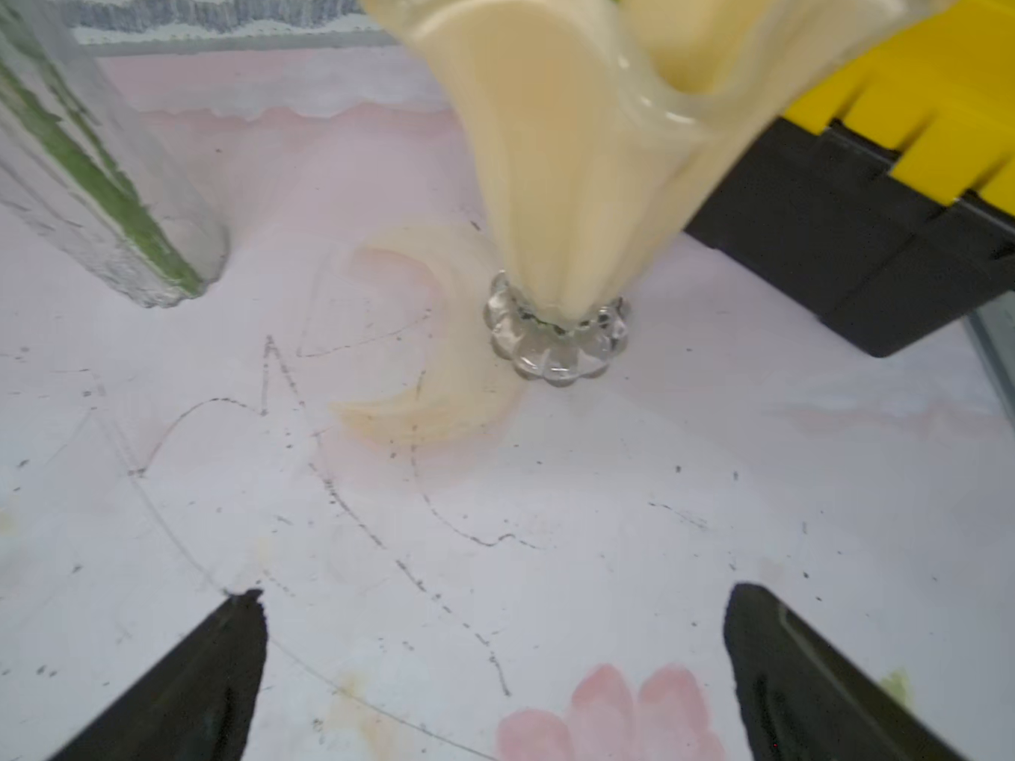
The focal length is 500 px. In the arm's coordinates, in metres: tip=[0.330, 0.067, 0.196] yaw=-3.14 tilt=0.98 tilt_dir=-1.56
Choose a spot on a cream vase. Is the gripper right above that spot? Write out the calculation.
Cream vase: pixel (564, 148)
Spot straight below the gripper: (495, 627)
Error right in the image ~ 0.019 m
Error up in the image ~ 0.107 m
Image right, in the arm's axes = (cos(yaw), sin(yaw)) = (cos(-3.14), sin(-3.14)) = (-1.000, -0.002)
Image up, in the arm's axes = (-sin(yaw), cos(yaw)) = (0.002, -1.000)
Move = error right * image right + error up * image up = 0.019 * (-1.000, -0.002) + 0.107 * (0.002, -1.000) = (-0.019, -0.107) m
Goal = tip + move = (0.330, 0.067) + (-0.019, -0.107) = (0.311, -0.040) m
Distance to move = sqrt((-0.019)**2 + (-0.107)**2) = 0.109 m
Lined up (within 0.02 m)? 0.109 >= 0.02, so no
